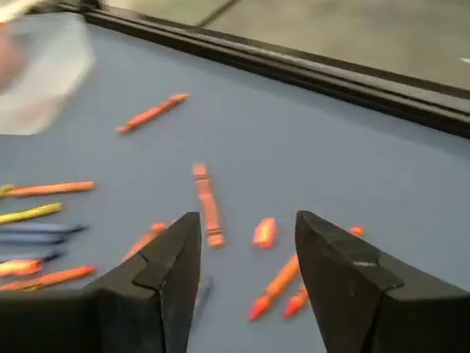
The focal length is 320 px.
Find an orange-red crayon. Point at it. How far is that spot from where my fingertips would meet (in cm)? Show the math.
Where the fingertips would meet: at (249, 230), depth: about 10.9 cm
Orange-red crayon: at (177, 98), depth: about 38.9 cm
Forward = object depth - fingertip depth = 38.9 - 10.9 = 28.0 cm
Right of the fingertips: about -6.1 cm
Down from the fingertips: about -11.2 cm
Straight-line distance = sqrt(forward^2 + right^2 + down^2) = sqrt(28.0^2 + (-6.1)^2 + (-11.2)^2) = 30.8 cm
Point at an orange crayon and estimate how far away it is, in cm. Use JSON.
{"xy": [293, 307], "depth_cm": 22.2}
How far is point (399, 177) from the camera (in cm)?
27.8
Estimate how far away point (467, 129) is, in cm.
28.9
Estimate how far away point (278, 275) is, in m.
0.243
